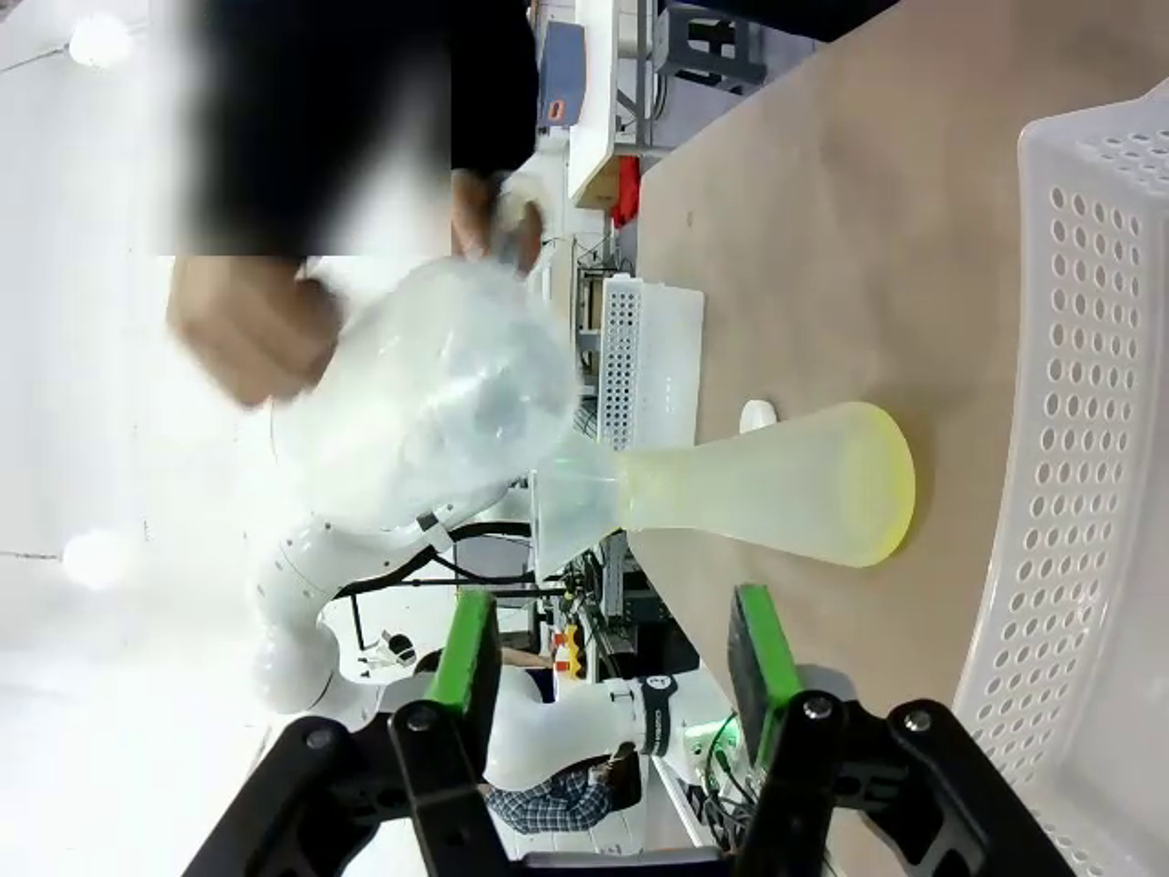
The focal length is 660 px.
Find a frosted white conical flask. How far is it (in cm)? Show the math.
Location: (817, 485)
Edges: (534, 493), (914, 482)
Span in pixels = √((914 − 534)² + (493 − 482)²) = 380 px
True span ≈ 22.3 cm
Distance from the camera = focal length × true span / span in pixels = 660 × 22.3 / 380 = 38.7 cm
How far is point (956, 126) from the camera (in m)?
0.299
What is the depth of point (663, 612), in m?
2.144
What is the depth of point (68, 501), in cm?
372.4
